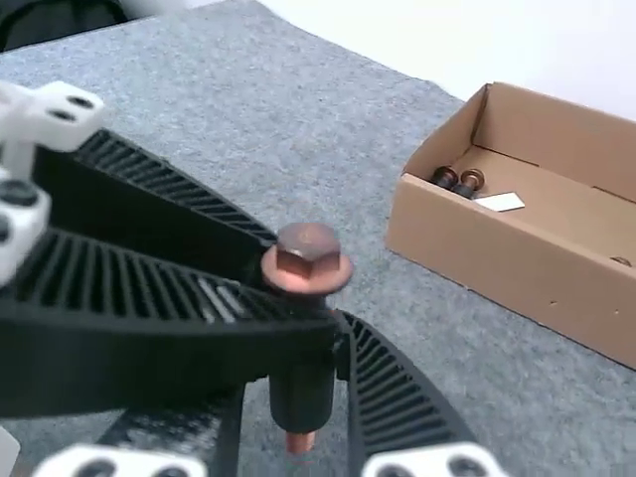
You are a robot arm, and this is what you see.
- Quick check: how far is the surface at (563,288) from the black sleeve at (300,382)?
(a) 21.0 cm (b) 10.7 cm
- (a)
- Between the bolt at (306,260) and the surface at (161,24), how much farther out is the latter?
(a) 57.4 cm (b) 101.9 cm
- (a)
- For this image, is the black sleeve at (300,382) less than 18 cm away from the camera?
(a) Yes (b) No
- (a)
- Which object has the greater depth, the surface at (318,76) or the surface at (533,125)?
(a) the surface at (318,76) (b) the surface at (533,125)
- (a)
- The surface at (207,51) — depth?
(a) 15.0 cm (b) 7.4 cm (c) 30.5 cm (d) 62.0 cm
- (d)
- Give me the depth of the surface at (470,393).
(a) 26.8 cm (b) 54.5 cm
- (a)
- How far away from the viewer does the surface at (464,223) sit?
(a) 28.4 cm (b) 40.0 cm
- (a)
